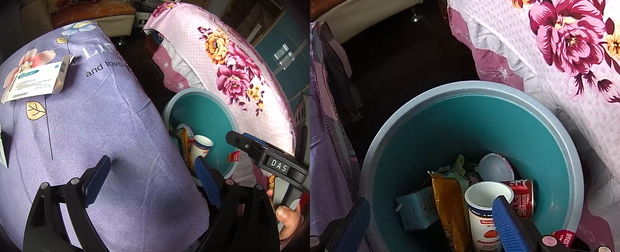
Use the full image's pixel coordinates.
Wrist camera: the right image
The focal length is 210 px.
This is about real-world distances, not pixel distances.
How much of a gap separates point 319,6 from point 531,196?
101.8cm

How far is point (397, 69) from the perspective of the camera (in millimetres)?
929

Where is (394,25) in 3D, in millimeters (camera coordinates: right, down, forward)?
(-383, -599, 1073)

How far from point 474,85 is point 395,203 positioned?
178mm

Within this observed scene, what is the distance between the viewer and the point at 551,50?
10.44 inches

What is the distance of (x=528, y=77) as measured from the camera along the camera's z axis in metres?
0.38

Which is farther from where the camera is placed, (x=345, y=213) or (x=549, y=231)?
(x=549, y=231)

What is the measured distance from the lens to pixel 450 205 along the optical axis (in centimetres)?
25.4

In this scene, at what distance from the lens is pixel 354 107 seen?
592 millimetres

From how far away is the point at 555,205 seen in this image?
215 mm

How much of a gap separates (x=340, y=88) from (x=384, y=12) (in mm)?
579

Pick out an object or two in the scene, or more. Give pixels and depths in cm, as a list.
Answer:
- red soda can (523, 196): 27.5 cm
- orange snack bag (452, 214): 25.1 cm
- pale blue carton (416, 208): 23.7 cm
- white lid (494, 166): 37.8 cm
- white strawberry yogurt cup (484, 217): 23.0 cm
- teal bin (564, 173): 19.9 cm

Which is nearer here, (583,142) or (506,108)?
(506,108)

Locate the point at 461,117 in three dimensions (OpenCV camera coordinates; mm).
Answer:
(-5, -11, 281)

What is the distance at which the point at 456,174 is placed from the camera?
32.7cm

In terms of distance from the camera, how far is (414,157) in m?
0.28

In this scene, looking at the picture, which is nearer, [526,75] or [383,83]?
[526,75]

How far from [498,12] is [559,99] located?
7.24 inches
